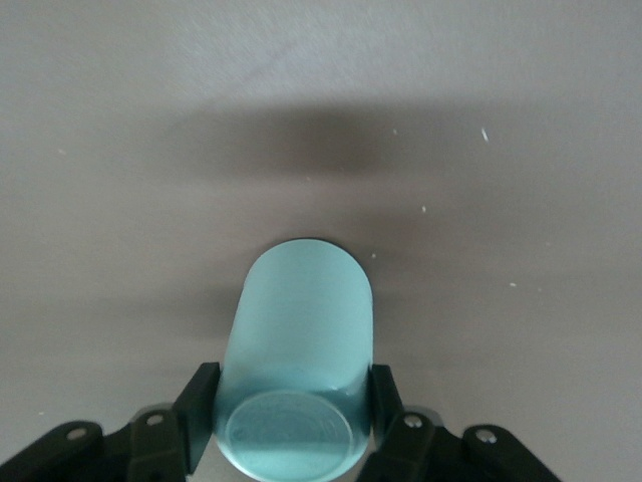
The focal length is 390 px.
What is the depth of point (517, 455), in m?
0.098
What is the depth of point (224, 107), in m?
0.174
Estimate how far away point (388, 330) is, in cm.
21.6
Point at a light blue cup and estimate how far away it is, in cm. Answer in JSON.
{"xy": [293, 407], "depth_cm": 12.7}
